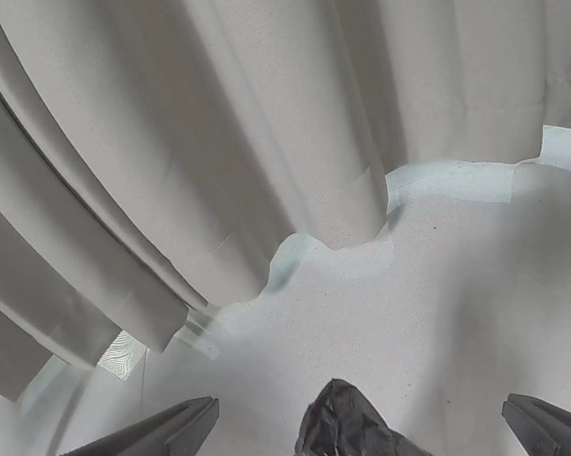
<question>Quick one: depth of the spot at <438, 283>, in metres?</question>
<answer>0.28 metres.</answer>
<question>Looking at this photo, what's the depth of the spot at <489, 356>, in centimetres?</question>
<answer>20 centimetres.</answer>
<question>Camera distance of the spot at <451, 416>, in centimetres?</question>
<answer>18 centimetres.</answer>
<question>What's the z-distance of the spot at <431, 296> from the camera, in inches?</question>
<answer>11 inches.</answer>
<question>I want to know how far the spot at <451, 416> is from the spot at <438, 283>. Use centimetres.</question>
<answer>13 centimetres.</answer>
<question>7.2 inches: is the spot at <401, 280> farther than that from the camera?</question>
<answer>Yes.</answer>
